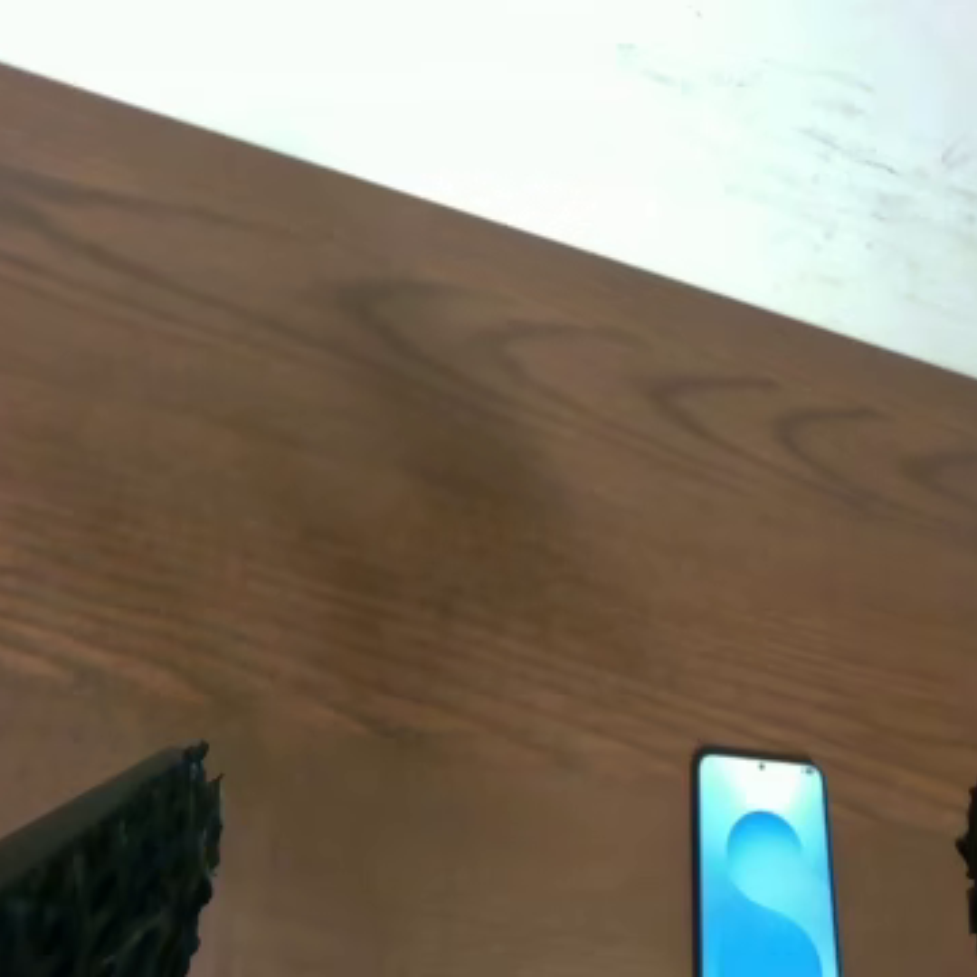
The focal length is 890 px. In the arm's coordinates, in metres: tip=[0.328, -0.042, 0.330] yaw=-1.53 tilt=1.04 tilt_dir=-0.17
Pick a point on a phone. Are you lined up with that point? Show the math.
Phone: pixel (761, 799)
Spot straight below the gripper: (321, 962)
Offset right in the image ≈ 0.208 m
Offset up in the image ≈ 0.082 m
Image right, in the arm's axes = (cos(yaw), sin(yaw)) = (cos(-1.53), sin(-1.53)) = (0.041, -0.999)
Image up, in the arm's axes = (-sin(yaw), cos(yaw)) = (0.999, 0.041)
Move = offset right × image right + offset up × image up = 0.208 × (0.041, -0.999) + 0.082 × (0.999, 0.041) = (0.090, -0.204) m
New position = tip + move = (0.328, -0.042) + (0.090, -0.204) = (0.418, -0.246) m
Length of the move = √(0.090² + (-0.204)²) = 0.223 m
Lined up (within 0.02 m)? 0.223 ≥ 0.02, so no
